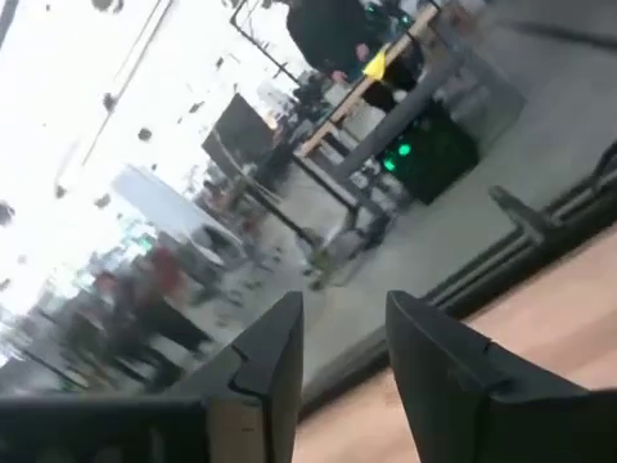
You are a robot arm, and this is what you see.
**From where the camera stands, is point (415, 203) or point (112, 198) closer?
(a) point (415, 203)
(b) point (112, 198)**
a

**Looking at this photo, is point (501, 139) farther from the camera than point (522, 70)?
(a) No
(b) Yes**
a

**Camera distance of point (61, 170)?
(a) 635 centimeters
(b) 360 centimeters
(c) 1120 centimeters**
b

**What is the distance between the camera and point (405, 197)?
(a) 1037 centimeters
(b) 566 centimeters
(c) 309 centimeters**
c

